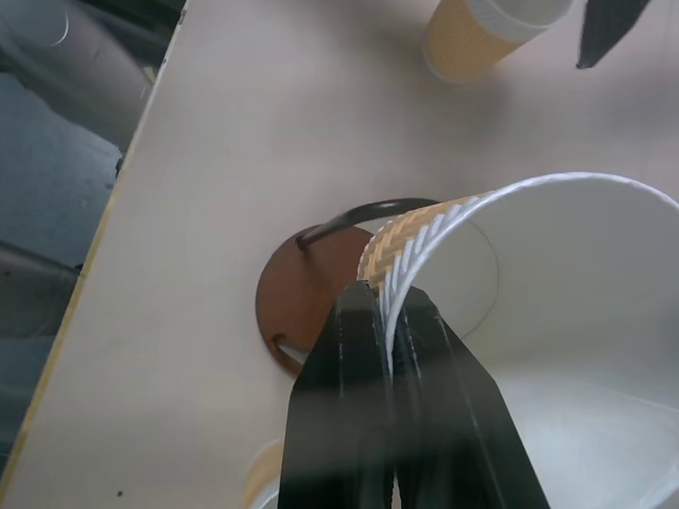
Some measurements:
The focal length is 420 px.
- the surface at (x=464, y=362) distance from viewpoint (millimeters): 66
- estimated depth of the surface at (x=39, y=161) (millimeters): 887
- how much farther the surface at (x=167, y=215) is than the surface at (x=593, y=409) (millimeters): 148
